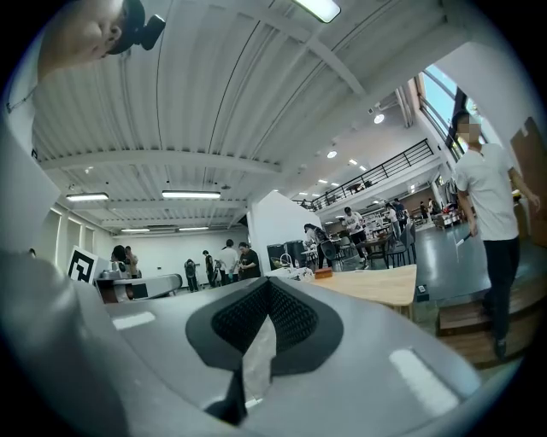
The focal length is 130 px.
pixel (218, 226) depth estimate: 19.6 ft
pixel (289, 205) behind pixel (302, 112) (depth): 13.5 ft
pixel (338, 247) depth: 12.2 ft
depth at pixel (355, 239): 9.4 ft
